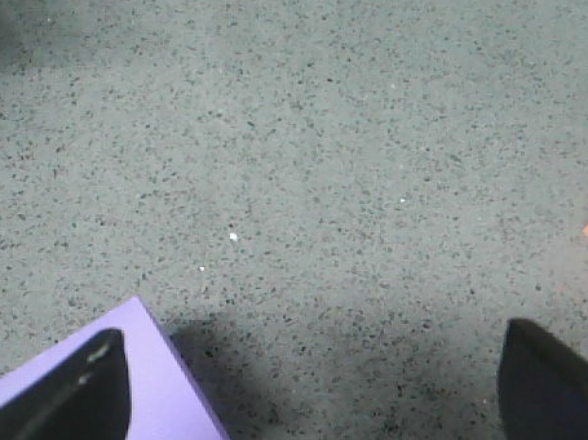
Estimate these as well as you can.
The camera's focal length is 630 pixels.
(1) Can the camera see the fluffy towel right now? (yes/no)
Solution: no
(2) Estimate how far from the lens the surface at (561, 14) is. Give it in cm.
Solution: 35.7 cm
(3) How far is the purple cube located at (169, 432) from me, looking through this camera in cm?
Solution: 21.1 cm
